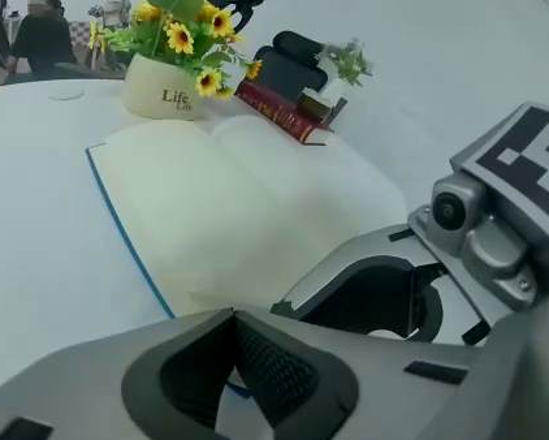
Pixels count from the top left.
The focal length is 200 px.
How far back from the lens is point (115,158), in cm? around 13.7 centimetres
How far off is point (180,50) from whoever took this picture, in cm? around 14.4 centimetres
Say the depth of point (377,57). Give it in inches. around 31.9 inches
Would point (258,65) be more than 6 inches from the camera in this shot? yes
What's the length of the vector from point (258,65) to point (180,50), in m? around 0.145 metres
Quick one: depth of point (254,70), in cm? around 25.7 centimetres
